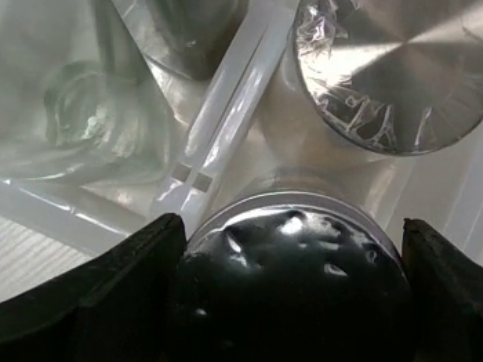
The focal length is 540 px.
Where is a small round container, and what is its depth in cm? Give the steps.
Pixel: (291, 332)
Edge pixels: (169, 321), (413, 321)
Size in pixels = 413 - 169 = 244 px
True size ≈ 5.0 cm
Depth = focal length · true size / size in pixels = 540 · 5.0 / 244 = 11.1 cm
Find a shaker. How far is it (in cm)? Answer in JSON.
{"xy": [393, 67], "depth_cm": 16.5}
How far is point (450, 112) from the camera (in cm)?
16.8
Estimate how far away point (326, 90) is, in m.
0.16
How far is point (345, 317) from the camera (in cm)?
10.9
